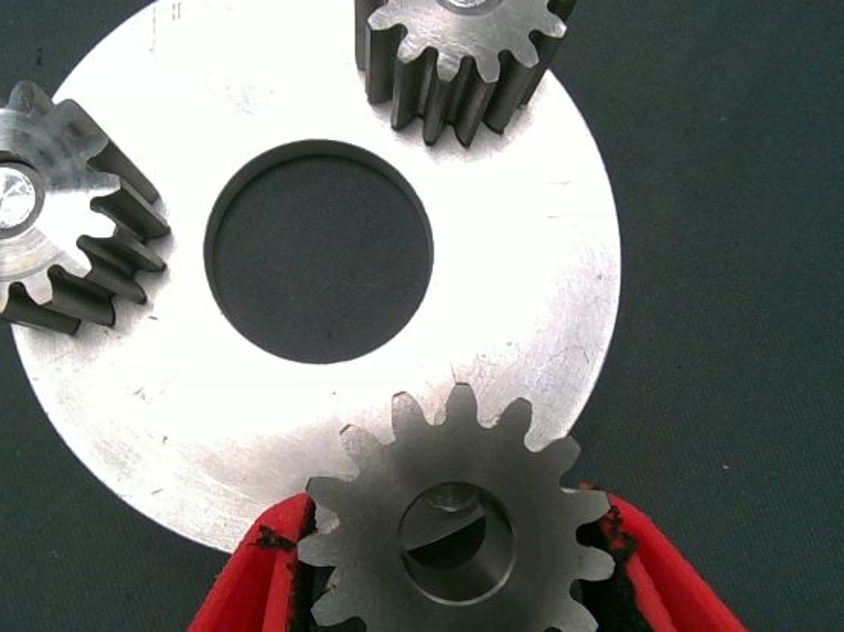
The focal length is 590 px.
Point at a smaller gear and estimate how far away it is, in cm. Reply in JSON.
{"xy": [31, 220], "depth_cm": 10.4}
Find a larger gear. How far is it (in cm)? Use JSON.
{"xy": [468, 616], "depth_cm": 7.7}
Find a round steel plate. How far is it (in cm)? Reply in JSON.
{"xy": [203, 427], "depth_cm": 12.9}
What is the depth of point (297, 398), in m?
0.131
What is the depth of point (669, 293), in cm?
14.4
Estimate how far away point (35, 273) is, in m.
0.102
